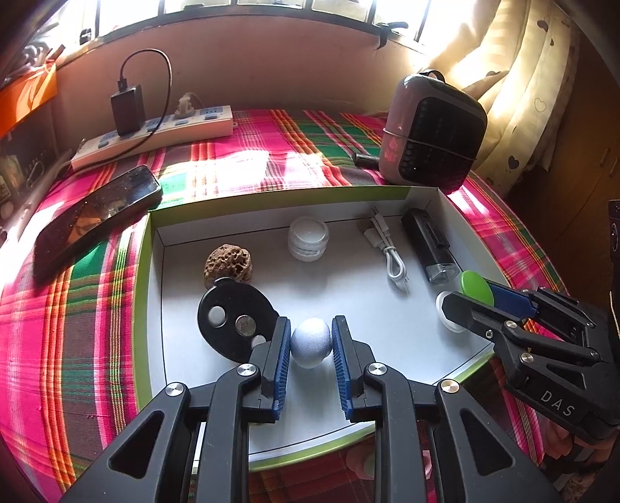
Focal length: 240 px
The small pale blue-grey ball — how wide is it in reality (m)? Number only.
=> 0.023
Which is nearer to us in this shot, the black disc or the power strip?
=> black disc
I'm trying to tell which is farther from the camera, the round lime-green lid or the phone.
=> phone
